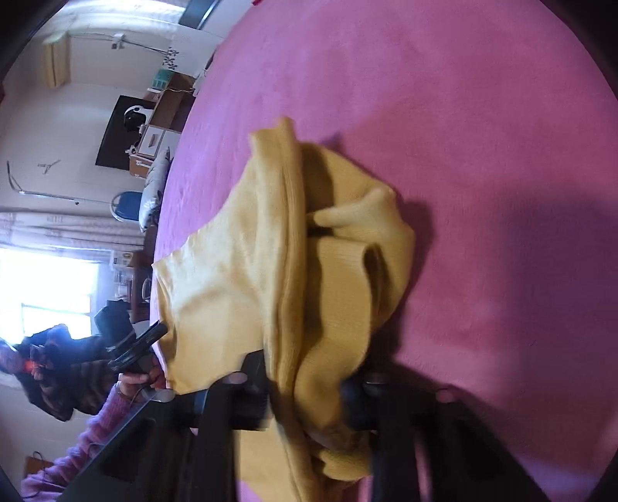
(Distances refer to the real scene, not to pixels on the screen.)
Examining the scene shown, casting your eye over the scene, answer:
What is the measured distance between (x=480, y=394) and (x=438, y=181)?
0.091 meters

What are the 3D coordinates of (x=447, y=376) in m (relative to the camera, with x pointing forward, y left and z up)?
(0.077, -0.058, -0.045)

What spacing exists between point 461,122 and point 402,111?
1.40 inches

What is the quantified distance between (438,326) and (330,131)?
134mm

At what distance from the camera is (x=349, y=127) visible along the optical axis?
0.129m

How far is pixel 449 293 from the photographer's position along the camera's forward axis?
0.082 metres

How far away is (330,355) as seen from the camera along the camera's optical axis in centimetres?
9.2

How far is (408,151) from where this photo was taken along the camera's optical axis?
3.89 inches

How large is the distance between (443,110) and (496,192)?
0.049m

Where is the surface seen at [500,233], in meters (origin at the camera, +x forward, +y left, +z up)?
(0.067, -0.073, 0.013)

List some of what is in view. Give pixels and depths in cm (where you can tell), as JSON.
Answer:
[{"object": "garment", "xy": [240, 278]}, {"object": "window", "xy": [46, 285]}, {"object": "pink cover", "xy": [482, 173], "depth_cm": 7.1}]

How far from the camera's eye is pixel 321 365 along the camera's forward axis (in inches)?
3.58

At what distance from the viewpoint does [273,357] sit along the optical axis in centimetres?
9.2

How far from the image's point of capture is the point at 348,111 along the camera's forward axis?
0.425 ft

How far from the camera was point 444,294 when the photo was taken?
0.084m

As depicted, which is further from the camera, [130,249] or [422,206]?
[130,249]

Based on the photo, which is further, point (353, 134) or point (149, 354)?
point (149, 354)

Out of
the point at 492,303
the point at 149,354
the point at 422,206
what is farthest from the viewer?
the point at 149,354
